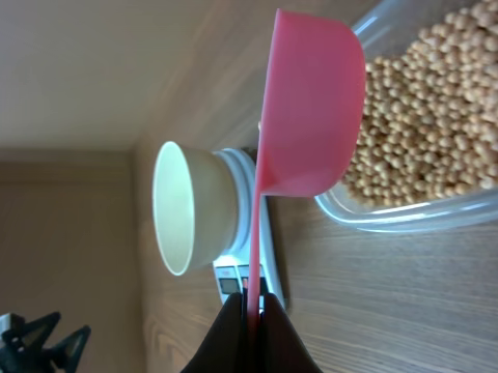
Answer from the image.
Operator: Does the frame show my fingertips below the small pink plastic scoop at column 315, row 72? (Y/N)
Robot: Y.
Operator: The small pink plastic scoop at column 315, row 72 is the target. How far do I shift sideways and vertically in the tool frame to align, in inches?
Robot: Right 0.8 inches; up 2.4 inches.
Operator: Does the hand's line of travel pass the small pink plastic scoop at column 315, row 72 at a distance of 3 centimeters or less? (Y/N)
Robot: N.
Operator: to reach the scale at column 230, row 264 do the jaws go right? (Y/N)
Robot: N.
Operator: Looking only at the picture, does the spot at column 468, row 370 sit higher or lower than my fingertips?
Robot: Lower.
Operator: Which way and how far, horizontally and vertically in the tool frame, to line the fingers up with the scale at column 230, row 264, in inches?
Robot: Left 1.3 inches; down 8.7 inches.
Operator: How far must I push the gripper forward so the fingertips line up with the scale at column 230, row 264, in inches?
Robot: 12.1 inches.
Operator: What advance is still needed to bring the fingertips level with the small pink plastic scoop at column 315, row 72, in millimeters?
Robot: 40 millimeters.
